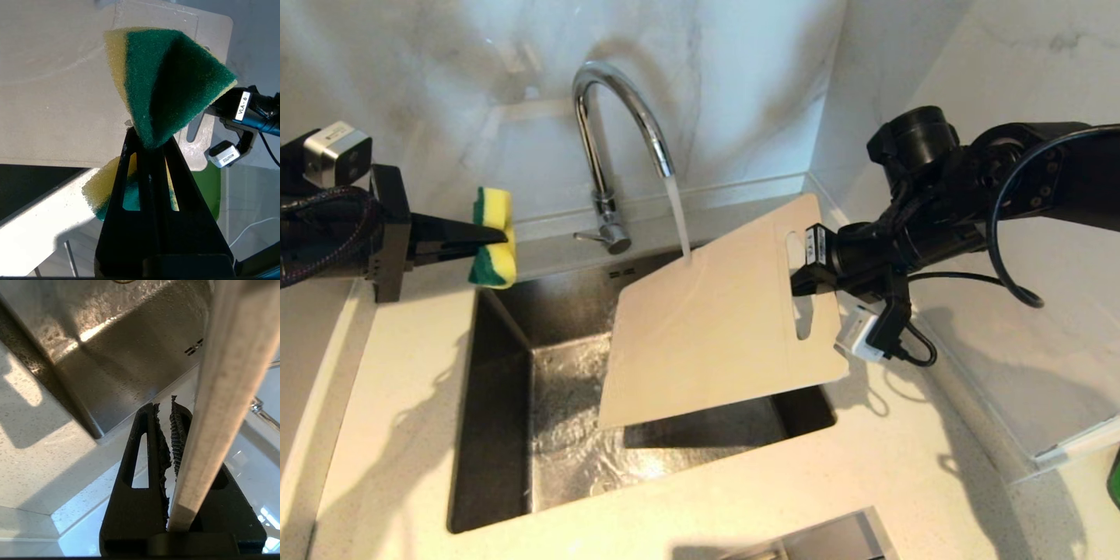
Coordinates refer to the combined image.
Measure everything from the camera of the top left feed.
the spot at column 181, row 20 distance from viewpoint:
0.38 meters
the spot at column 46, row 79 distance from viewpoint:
0.34 meters
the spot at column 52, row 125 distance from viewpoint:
0.35 meters
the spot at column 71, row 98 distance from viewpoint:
0.35 meters
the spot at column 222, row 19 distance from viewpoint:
0.40 meters
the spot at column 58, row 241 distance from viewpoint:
0.42 meters
